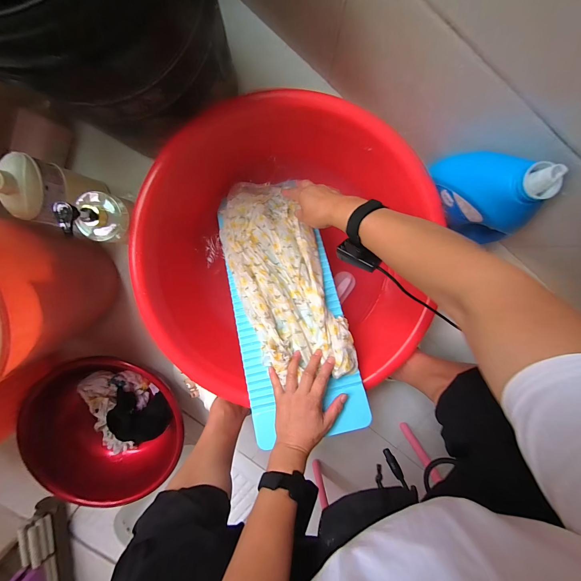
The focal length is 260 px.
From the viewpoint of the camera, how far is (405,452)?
745 millimetres

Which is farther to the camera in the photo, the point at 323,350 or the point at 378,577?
the point at 323,350

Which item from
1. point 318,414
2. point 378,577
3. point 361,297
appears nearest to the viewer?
point 378,577

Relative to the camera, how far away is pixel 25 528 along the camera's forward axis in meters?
0.679

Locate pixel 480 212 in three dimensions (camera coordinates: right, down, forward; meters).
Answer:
(0.337, -0.139, 0.455)

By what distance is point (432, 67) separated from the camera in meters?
0.420

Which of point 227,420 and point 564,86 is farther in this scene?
point 227,420

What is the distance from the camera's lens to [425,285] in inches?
11.49

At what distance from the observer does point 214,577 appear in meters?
0.314

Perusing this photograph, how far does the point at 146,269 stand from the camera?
1.625ft

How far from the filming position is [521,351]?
0.202m

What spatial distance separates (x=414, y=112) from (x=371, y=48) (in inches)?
5.58

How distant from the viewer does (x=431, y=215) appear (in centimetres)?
48.8

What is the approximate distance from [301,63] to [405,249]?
57.4cm

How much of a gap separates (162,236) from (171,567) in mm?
507

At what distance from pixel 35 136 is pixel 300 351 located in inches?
27.63

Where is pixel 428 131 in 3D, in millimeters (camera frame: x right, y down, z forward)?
(287, -330, 532)

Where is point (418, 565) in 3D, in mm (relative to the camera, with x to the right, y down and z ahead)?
(97, 209, 194)

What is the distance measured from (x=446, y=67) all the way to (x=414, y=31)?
0.239 ft

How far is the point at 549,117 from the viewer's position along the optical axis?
1.184ft

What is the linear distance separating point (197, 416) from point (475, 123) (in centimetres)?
96.1

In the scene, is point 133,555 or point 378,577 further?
point 133,555

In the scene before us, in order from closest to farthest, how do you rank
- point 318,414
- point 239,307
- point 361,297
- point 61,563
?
point 318,414, point 239,307, point 361,297, point 61,563
